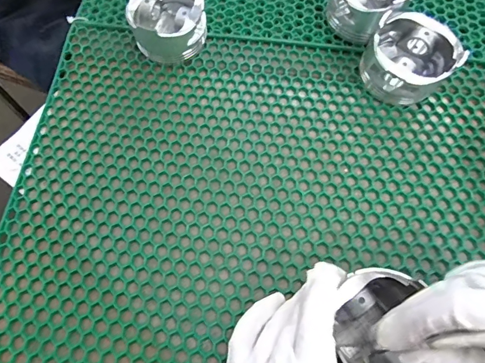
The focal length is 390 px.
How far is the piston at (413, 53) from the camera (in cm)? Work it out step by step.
Edge pixels: (370, 94), (444, 24)
Real span ≈ 9.4 cm
Span in the image = √((444 − 370)² + (94 − 24)²) = 102 px
Depth = focal length × real span / span in the image = 390 × 9.4 / 102 = 35.9 cm
